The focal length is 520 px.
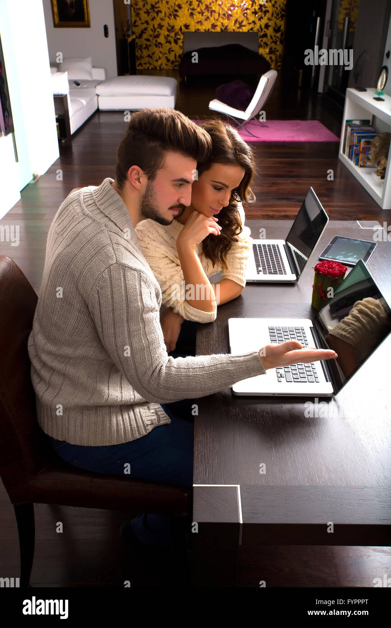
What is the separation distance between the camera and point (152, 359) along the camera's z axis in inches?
45.9

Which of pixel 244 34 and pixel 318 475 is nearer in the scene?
pixel 318 475

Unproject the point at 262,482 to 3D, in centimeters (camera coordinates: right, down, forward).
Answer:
(13, 33, 103)

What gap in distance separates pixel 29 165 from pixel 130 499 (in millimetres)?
4406

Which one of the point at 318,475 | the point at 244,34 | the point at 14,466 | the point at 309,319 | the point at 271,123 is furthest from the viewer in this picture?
the point at 244,34

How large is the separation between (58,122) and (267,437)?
5819 mm

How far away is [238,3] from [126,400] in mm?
11406

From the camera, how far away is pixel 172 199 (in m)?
1.29

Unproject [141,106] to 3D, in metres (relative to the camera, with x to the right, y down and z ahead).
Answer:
(-0.79, -3.04, 7.63)

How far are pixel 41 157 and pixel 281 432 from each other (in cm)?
473

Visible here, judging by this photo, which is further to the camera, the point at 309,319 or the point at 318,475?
the point at 309,319

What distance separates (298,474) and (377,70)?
5.87 m

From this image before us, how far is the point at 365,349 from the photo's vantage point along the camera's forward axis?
1159 millimetres

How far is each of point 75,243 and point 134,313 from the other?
0.69 feet

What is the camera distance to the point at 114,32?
870 centimetres

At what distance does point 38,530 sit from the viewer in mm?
1751

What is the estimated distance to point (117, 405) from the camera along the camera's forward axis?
1.31 meters

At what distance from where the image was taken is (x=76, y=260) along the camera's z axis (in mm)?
1152

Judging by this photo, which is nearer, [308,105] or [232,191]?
[232,191]

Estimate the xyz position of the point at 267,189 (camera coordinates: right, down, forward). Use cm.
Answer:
(68, -118, 495)

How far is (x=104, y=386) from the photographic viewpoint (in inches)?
50.1

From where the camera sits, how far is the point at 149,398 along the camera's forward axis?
1219 mm

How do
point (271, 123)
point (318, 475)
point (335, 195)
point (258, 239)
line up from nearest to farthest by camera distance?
point (318, 475) < point (258, 239) < point (335, 195) < point (271, 123)
